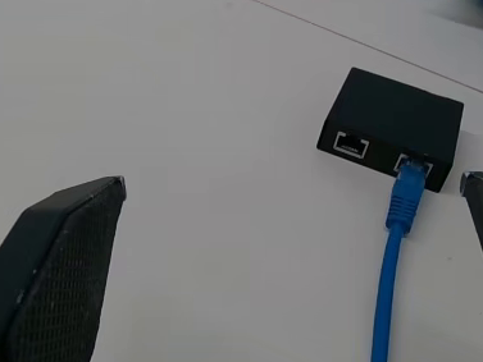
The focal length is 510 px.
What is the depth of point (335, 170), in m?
0.221
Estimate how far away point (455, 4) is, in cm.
35.4
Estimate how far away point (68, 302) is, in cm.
7.2
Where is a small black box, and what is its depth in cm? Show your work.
Position in the image: (384, 120)
Endpoints: (333, 105), (455, 149)
Span in pixels = √((455 - 333)² + (149 - 105)²) = 130 px
Actual span ≈ 5.4 cm
Depth = focal length × actual span / span in pixels = 510 × 5.4 / 130 = 21.2 cm
